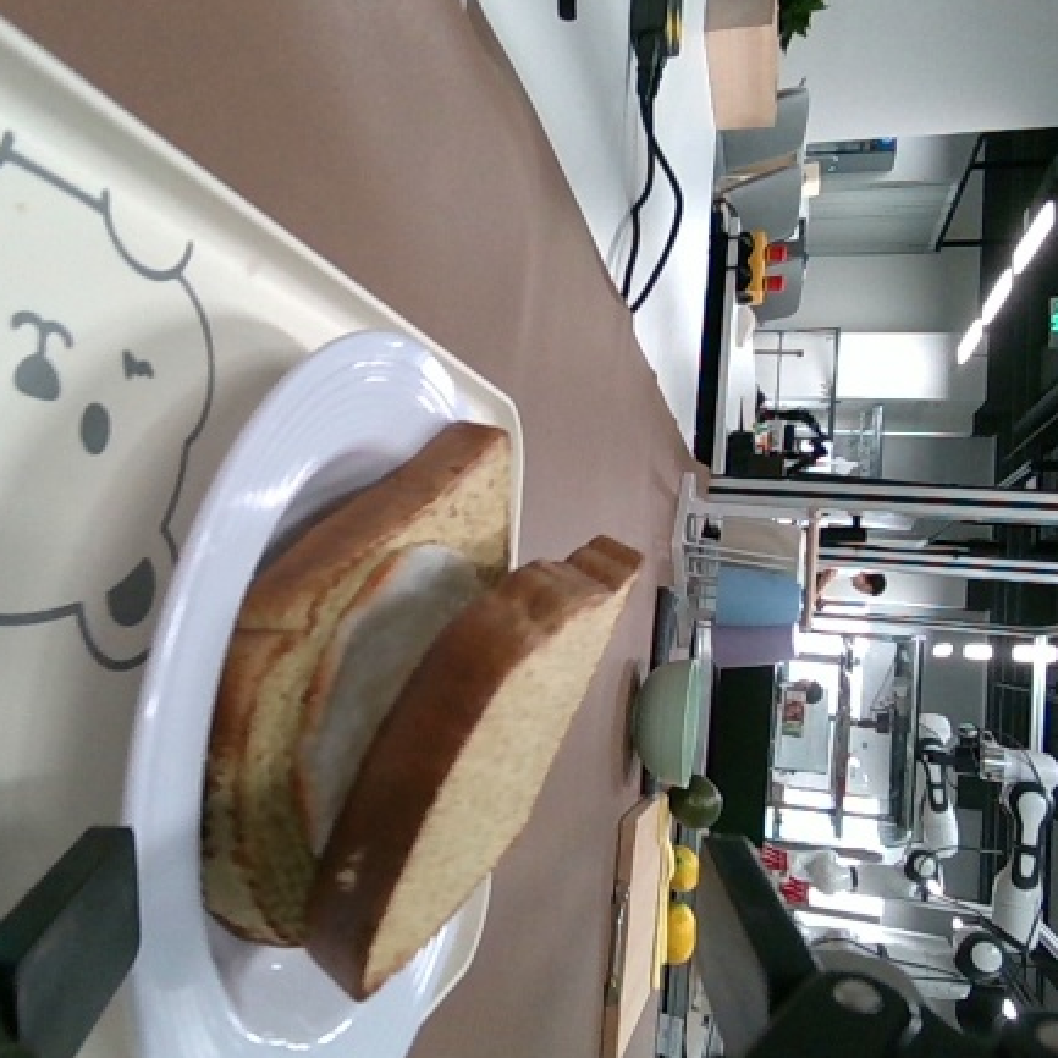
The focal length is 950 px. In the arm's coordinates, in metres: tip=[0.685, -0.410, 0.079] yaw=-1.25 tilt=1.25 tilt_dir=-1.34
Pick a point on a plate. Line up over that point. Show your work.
Plate: at (238, 1020)
Spot straight below the gripper: (187, 847)
Gap right in the image: about 0.025 m
Gap up in the image: about -0.057 m
Image right, in the arm's axes = (cos(yaw), sin(yaw)) = (cos(-1.25), sin(-1.25)) = (0.315, -0.949)
Image up, in the arm's axes = (-sin(yaw), cos(yaw)) = (0.949, 0.315)
Move = gap right * image right + gap up * image up = 0.025 * (0.315, -0.949) + (-0.057) * (0.949, 0.315) = (-0.046, -0.042) m
Target = tip + move = (0.685, -0.410) + (-0.046, -0.042) = (0.639, -0.452) m
Length of the move = sqrt((-0.046)^2 + (-0.042)^2) = 0.062 m
Lined up before moving (within 0.02 m)? 0.062 >= 0.02, so no
